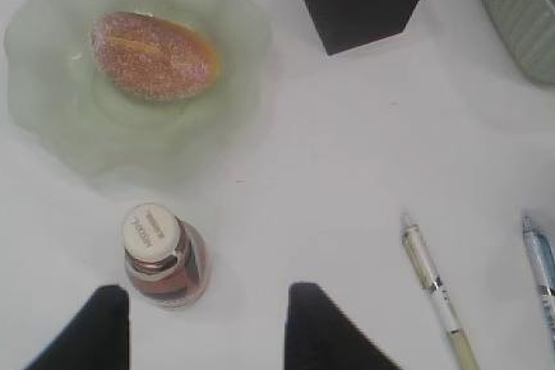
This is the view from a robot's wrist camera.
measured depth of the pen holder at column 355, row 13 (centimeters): 50
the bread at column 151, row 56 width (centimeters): 7
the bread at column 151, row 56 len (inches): 4
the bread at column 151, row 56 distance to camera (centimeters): 50
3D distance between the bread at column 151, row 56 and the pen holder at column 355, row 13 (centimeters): 16
